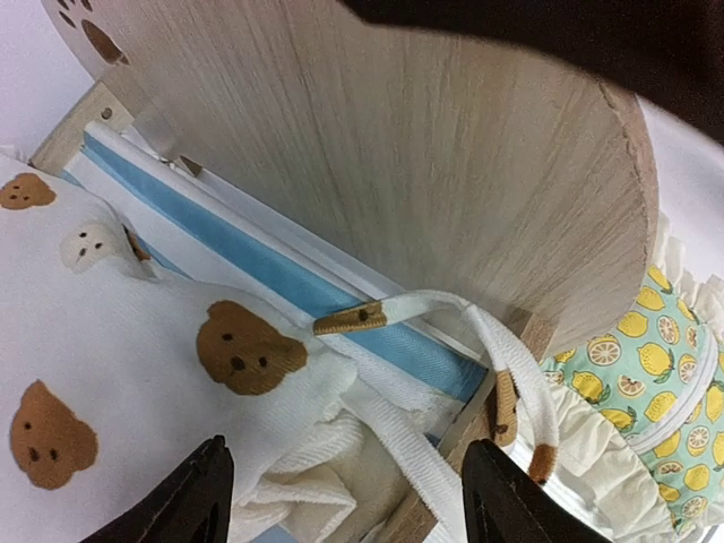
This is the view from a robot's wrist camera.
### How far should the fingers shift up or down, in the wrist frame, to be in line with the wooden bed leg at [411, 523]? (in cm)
Down: 5.4 centimeters

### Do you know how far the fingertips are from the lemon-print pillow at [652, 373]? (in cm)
Roughly 19.9 centimeters

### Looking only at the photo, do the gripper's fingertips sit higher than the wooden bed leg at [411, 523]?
Yes

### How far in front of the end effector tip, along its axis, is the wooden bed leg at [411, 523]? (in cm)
Roughly 0.8 centimeters

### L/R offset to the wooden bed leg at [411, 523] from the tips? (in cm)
Right: 2.3 centimeters

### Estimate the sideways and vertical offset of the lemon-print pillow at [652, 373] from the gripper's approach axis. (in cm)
Right: 18.0 centimeters, then down: 4.6 centimeters

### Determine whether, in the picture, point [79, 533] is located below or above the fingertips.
Below

